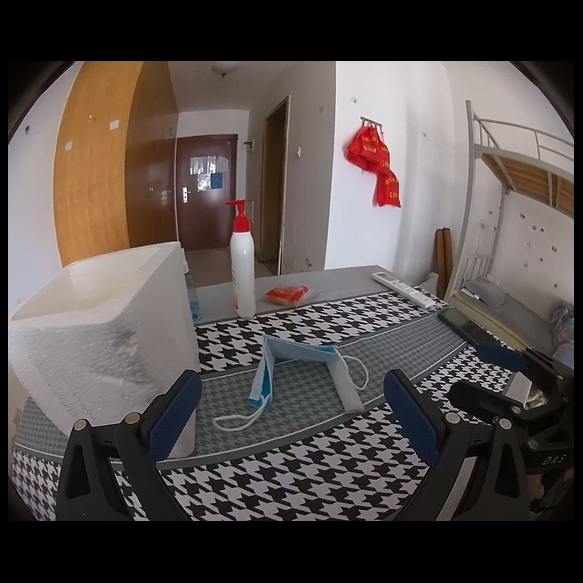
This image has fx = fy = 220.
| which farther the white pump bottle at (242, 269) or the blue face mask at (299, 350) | the white pump bottle |
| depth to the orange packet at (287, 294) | 422 millimeters |
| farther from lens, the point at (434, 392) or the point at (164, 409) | the point at (434, 392) |
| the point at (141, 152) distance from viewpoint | 1096 millimeters |
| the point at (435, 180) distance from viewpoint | 1588 millimeters |
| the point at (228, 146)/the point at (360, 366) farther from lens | the point at (228, 146) |
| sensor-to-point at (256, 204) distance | 2892 millimeters |
